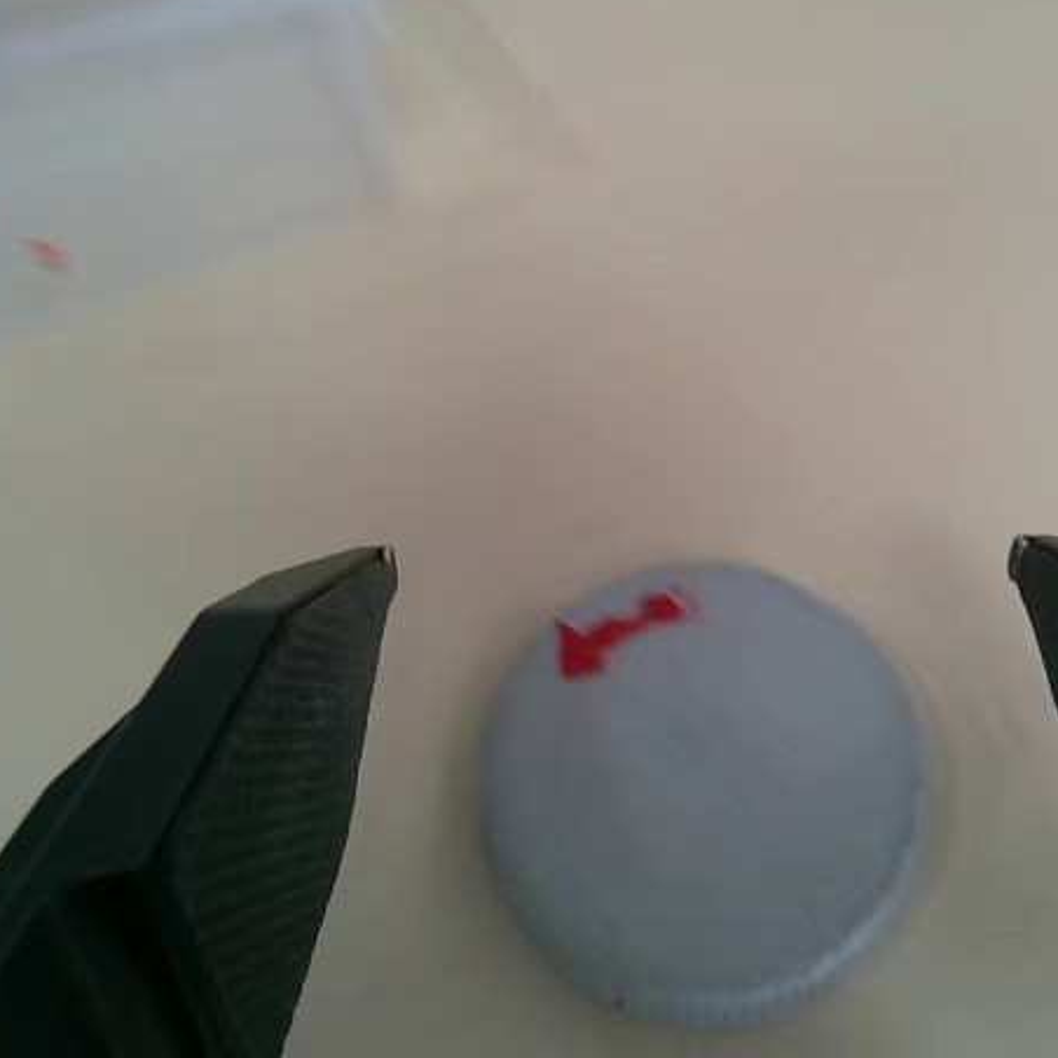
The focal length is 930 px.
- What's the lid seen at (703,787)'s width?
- 49 mm.
